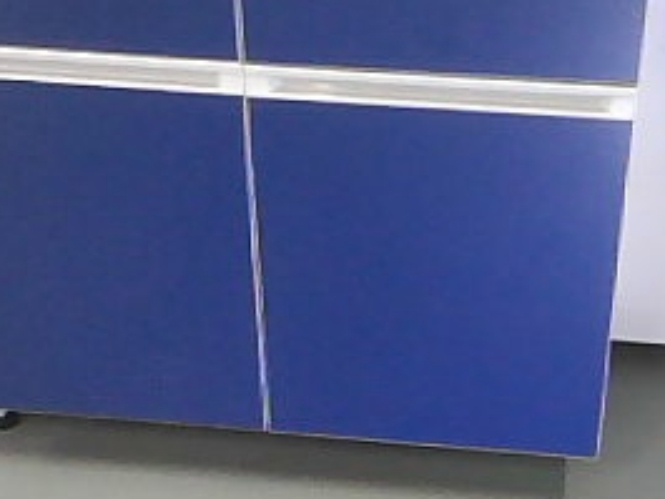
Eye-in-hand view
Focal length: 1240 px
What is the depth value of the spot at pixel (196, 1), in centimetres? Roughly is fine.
I'd estimate 121 cm.
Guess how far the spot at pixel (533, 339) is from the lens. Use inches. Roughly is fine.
It's 52 in away.
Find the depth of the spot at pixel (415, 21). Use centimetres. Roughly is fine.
Depth: 117 cm.
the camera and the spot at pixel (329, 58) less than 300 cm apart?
yes
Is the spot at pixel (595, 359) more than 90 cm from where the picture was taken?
yes
